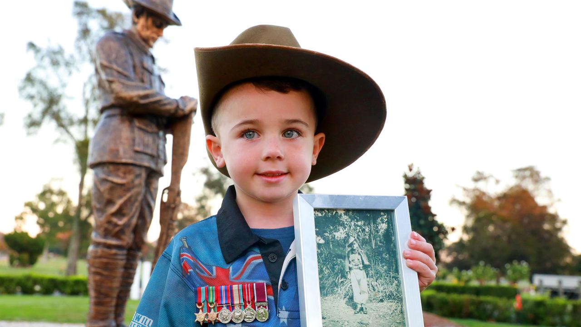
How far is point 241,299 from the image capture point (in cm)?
166

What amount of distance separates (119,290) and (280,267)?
3339mm

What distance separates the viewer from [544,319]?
630 inches

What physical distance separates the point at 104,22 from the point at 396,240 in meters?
25.3

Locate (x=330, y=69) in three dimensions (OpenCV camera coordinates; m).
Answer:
(0.16, -0.37, 1.84)

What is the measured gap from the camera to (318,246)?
1547 mm

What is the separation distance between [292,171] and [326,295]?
502 mm

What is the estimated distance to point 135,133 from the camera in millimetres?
4539

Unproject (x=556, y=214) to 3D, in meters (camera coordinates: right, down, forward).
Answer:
(25.30, 4.82, 44.62)

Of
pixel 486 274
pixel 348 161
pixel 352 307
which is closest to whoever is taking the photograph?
pixel 352 307

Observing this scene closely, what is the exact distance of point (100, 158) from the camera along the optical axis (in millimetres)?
4520

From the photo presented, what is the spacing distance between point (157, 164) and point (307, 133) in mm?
3279

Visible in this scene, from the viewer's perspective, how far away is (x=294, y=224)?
1.58 metres

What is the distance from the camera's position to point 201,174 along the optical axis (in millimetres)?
35875

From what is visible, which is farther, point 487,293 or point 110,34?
point 487,293

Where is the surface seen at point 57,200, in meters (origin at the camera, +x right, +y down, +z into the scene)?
(-15.59, 2.48, 31.41)

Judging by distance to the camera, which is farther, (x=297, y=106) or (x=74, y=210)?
(x=74, y=210)

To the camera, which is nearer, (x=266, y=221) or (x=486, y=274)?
(x=266, y=221)

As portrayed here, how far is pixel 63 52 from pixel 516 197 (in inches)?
1625

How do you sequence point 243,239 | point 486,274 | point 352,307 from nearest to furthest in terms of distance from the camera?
1. point 352,307
2. point 243,239
3. point 486,274

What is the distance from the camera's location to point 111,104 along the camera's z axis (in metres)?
4.55

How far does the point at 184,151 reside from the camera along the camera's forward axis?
4.65 metres

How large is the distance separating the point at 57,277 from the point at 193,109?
19258mm
